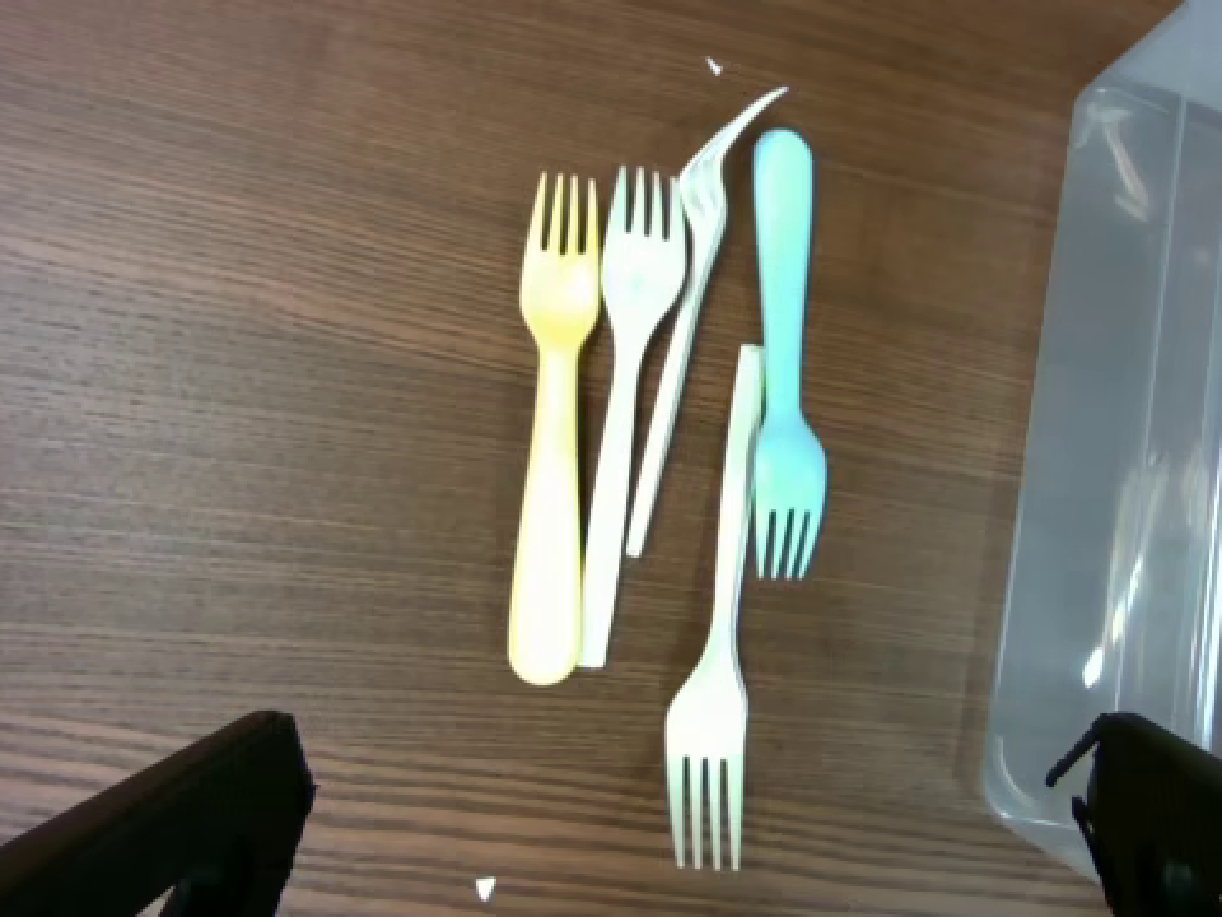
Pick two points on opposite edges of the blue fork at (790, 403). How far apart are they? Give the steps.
Real span ≈ 15.6 cm
Edges: (790, 133), (790, 576)
Span in pixels = 576 − 133 = 443 px
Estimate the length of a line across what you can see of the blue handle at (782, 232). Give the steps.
Real span ≈ 10.1 cm
Edges: (782, 131), (782, 411)
Span in pixels = 411 − 131 = 280 px
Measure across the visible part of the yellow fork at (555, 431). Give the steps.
Real span ≈ 16.0 cm
Edges: (546, 684), (565, 190)
Span in pixels = √((565 − 546)² + (684 − 190)²) = 494 px
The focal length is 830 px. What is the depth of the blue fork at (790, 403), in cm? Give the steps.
Depth = focal length × real span ÷ span in pixels = 830 × 15.6 ÷ 443 = 29.2 cm
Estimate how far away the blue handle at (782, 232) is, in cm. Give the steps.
Depth = focal length × real span ÷ span in pixels = 830 × 10.1 ÷ 280 = 29.9 cm
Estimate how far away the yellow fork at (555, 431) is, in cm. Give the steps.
Depth = focal length × real span ÷ span in pixels = 830 × 16.0 ÷ 494 = 26.9 cm
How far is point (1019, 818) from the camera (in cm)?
29.1
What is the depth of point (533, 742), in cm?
25.3
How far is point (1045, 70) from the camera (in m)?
0.336
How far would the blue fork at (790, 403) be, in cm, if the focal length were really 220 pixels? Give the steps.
Depth = focal length × real span ÷ span in pixels = 220 × 15.6 ÷ 443 = 7.7 cm
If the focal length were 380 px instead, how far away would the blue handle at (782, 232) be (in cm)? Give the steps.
Depth = focal length × real span ÷ span in pixels = 380 × 10.1 ÷ 280 = 13.7 cm
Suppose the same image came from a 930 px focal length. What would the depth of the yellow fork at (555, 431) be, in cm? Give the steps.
Depth = focal length × real span ÷ span in pixels = 930 × 16.0 ÷ 494 = 30.1 cm
